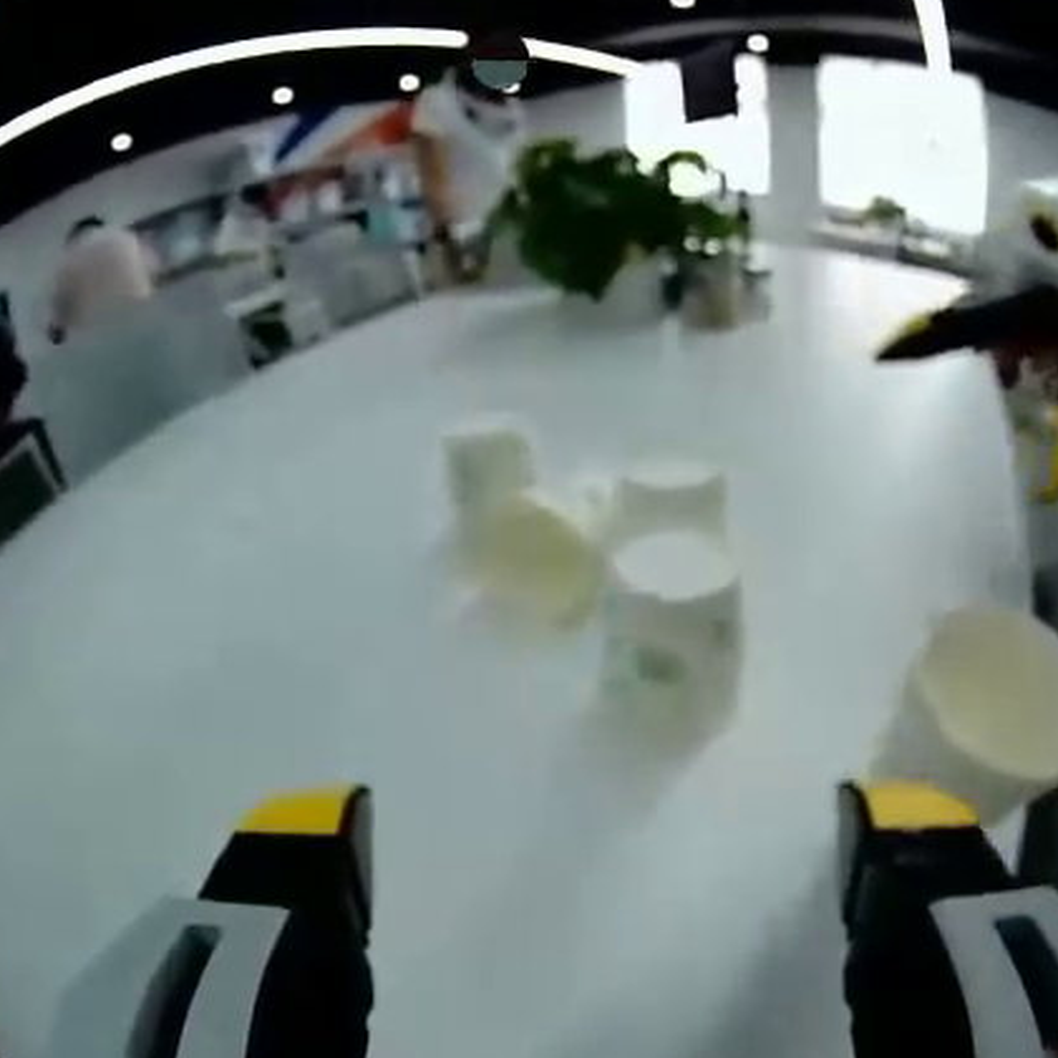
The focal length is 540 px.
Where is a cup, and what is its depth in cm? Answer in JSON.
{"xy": [673, 610], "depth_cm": 19.7}
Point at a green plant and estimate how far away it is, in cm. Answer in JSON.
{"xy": [600, 212], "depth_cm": 60.1}
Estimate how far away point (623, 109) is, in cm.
408.9
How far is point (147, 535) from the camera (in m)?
0.44
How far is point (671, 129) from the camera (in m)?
4.03
